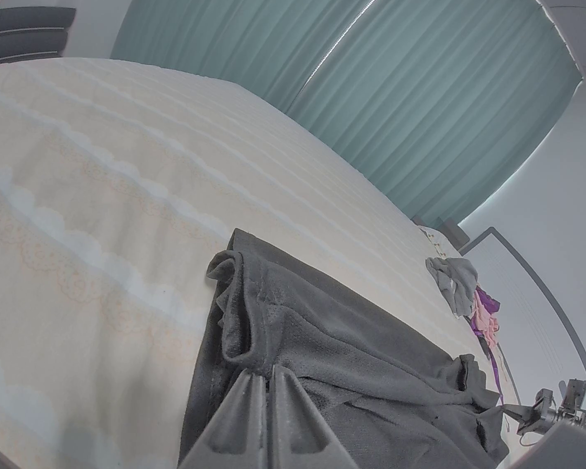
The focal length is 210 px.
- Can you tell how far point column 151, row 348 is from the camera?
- Approximately 3.0 inches
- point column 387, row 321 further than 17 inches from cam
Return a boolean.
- False
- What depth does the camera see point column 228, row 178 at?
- Approximately 8.8 inches
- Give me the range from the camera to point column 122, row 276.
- Approximately 3.5 inches
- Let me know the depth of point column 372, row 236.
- Approximately 16.4 inches
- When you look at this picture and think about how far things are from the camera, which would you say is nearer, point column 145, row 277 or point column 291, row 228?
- Point column 145, row 277
